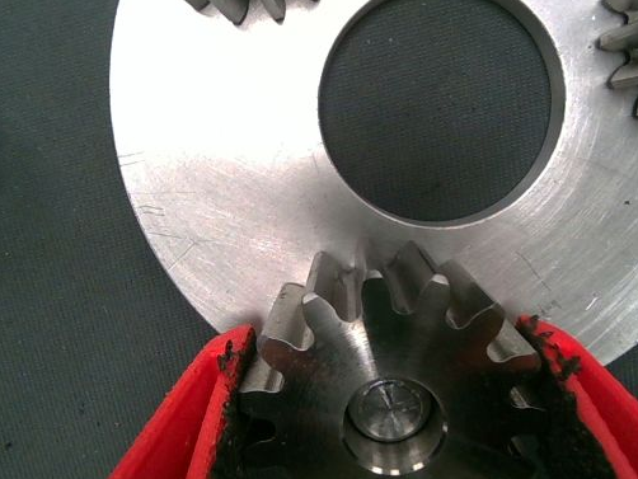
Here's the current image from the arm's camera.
Compute the depth of the round silver plate at 225,206 in camera coordinates. Use a full sentence.
Relative to the camera, the round silver plate at 225,206 sits at a depth of 10.4 cm.
Distance of the larger gear at 376,358 from camera < 4 cm? Yes or no?
no
When you look at this photo, can you tell me which of the two, the surface at 606,294 or the surface at 347,384, is positioned farther away from the camera that took it? Use a full sentence.
Between the surface at 606,294 and the surface at 347,384, the more distant from the lens is the surface at 606,294.
Say whether the surface at 417,318 sits closer to the lens than the surface at 23,37 does. Yes or no?
yes
Give me the range from the camera to the surface at 550,377. Use a full sentence.
Relative to the camera, the surface at 550,377 sits at a depth of 8.0 cm.
